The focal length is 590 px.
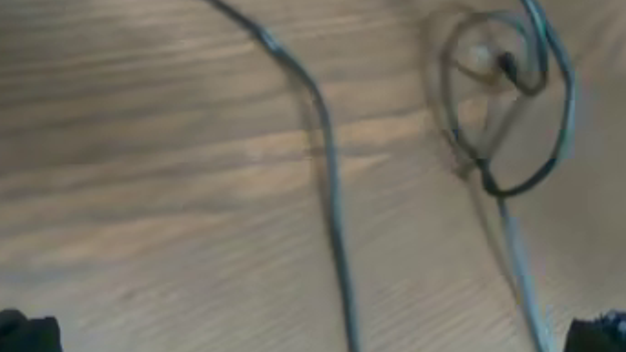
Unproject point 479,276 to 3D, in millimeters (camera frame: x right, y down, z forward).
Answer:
(96, 58, 347)

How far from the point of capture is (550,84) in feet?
1.407

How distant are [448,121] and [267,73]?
0.123m

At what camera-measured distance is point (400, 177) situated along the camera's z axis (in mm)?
338

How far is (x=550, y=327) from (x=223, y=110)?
236 millimetres

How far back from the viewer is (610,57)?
47.9 cm

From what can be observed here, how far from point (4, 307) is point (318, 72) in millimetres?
190

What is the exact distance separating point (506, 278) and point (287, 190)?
0.492ft

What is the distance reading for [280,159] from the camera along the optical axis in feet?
0.991

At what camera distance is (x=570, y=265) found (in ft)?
1.272

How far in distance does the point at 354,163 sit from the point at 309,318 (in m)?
0.087

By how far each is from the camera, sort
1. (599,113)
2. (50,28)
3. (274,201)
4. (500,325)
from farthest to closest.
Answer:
(599,113) > (500,325) > (274,201) > (50,28)

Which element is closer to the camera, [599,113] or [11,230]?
[11,230]

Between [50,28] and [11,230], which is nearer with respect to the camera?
[11,230]

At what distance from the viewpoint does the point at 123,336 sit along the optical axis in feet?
0.806

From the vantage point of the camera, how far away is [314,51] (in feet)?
1.088

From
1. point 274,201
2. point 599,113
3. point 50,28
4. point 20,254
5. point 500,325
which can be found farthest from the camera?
point 599,113

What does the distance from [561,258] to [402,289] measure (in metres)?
0.131

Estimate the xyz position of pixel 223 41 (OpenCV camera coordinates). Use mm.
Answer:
(-46, -70, 304)

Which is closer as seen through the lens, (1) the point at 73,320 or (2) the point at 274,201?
(1) the point at 73,320

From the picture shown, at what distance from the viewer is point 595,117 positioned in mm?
446

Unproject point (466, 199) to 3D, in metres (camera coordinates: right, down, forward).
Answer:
(0.092, 0.014, 0.358)

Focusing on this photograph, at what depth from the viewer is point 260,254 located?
0.932 ft
